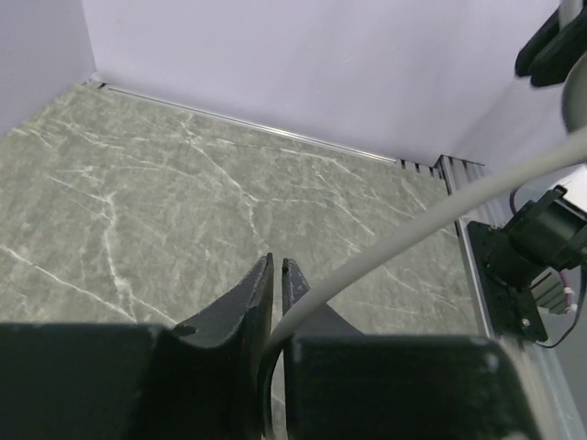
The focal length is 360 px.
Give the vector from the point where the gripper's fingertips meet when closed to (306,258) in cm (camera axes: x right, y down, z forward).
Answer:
(2.5, 3.1, 32.6)

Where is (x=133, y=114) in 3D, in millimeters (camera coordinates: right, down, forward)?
(-276, -188, 620)

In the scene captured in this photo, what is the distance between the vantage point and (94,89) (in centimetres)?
64.9

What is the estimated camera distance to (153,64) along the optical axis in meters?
0.68

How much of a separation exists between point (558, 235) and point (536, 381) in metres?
0.17

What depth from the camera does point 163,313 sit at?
38.6cm

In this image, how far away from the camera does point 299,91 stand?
678mm

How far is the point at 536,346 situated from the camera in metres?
0.45

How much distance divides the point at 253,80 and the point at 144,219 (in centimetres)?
35.7

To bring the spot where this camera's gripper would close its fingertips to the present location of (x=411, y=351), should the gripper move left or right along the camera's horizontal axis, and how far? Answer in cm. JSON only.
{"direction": "right", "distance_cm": 1.7}

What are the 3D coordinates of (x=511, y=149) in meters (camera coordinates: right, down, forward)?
(0.430, -0.142, 0.699)

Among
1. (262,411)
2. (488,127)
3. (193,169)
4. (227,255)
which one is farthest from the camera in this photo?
(488,127)

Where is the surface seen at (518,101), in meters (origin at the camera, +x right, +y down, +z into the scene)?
(0.402, -0.215, 0.630)

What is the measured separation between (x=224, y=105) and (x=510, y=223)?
1.794ft

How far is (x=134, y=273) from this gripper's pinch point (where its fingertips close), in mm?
318

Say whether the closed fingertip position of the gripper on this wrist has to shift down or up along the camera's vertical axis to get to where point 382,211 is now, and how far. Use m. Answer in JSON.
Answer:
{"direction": "up", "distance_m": 0.035}

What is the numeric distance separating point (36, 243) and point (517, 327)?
597 mm

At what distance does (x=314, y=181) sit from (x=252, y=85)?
0.24 metres

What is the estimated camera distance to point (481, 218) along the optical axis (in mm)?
610

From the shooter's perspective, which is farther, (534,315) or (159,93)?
(159,93)

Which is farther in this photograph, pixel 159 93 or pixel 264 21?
pixel 159 93

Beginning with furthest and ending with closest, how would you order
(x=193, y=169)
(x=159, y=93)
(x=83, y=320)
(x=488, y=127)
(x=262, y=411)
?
(x=159, y=93)
(x=488, y=127)
(x=193, y=169)
(x=83, y=320)
(x=262, y=411)

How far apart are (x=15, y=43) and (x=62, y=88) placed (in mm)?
115

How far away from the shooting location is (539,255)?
0.43m

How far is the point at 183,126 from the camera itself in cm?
62.2

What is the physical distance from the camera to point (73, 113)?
589mm

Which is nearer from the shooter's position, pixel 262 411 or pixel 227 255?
pixel 262 411
